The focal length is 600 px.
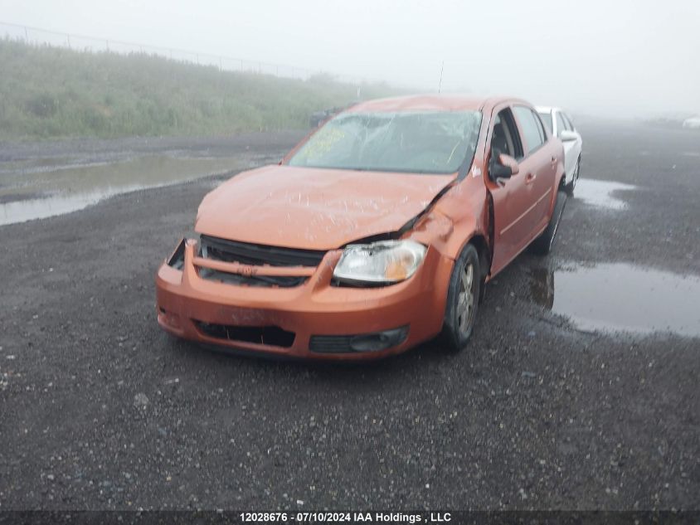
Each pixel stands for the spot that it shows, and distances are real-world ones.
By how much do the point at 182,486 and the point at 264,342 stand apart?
99 cm

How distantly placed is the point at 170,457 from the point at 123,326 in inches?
69.6

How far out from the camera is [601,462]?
2.78 metres

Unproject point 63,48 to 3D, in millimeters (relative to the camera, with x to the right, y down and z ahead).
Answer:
(-18309, -13675, 38331)

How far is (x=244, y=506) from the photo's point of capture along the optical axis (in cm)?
247

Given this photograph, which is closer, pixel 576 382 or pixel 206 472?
pixel 206 472

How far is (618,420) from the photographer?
3.12 m

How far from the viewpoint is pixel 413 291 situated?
335 cm

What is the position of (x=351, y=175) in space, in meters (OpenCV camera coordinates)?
(0.01, -0.62, 4.25)

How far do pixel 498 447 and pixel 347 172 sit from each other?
87.9 inches

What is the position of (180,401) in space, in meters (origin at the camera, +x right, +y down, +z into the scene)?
(-0.93, 0.76, 3.28)

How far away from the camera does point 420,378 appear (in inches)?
141

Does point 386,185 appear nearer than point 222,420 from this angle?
No

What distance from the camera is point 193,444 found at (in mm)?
2892

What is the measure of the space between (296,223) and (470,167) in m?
1.42

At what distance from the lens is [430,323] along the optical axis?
3.52 m

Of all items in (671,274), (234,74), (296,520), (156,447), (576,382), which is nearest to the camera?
(296,520)

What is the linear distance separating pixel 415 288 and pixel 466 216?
0.77m

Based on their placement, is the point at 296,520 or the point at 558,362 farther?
the point at 558,362

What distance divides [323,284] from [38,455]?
5.20ft

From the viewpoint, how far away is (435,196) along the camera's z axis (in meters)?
3.78

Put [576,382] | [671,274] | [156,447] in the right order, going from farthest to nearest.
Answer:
[671,274]
[576,382]
[156,447]

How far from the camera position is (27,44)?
35768mm
